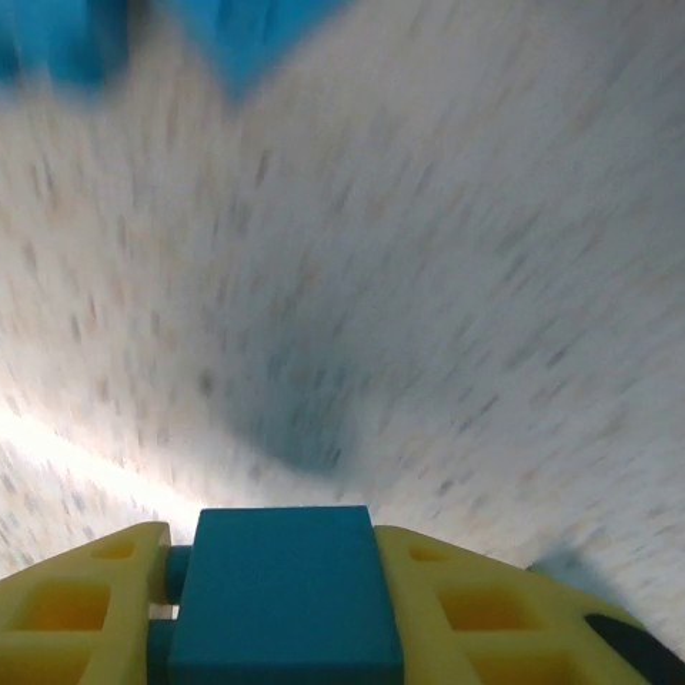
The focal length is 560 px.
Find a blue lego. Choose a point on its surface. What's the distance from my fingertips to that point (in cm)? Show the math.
Where the fingertips would meet: at (274, 555), depth ≈ 9.3 cm
Blue lego: at (286, 592), depth ≈ 6.9 cm
Forward = object depth − fingertip depth = 6.9 − 9.3 = -2.4 cm
Right of the fingertips ≈ 0.1 cm
Down from the fingertips ≈ -0.4 cm
Total distance = √(forward² + right² + down²) = √((-2.4)² + 0.1² + (-0.4)²) = 2.4 cm
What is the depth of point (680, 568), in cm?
14.3
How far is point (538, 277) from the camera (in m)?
0.124
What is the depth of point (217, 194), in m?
0.116
